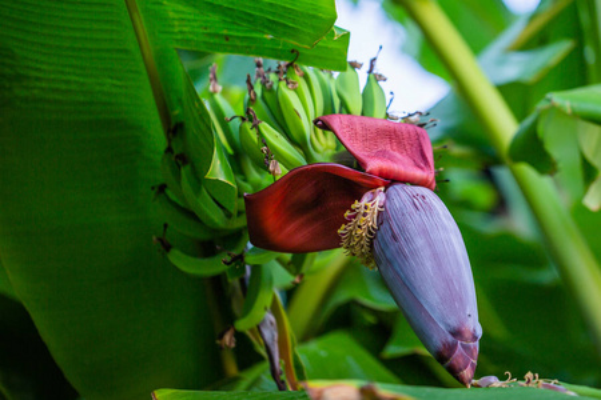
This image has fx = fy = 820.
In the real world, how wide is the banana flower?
To grasp the banana flower, the gripper must open about 10.4 centimetres.

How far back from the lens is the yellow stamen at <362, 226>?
The yellow stamen at <362, 226> has a depth from the camera of 74.7 centimetres.

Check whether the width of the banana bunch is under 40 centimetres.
Yes

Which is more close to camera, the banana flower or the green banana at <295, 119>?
Of the two, the banana flower and the green banana at <295, 119>, the one nearest the camera is the banana flower.

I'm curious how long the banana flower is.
From one end to the other, the banana flower is roughly 24.9 centimetres.

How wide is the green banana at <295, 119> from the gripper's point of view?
Measured across, the green banana at <295, 119> comes to 2.4 centimetres.

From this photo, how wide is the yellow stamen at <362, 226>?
From the image, the width of the yellow stamen at <362, 226> is estimated at 3.1 centimetres.

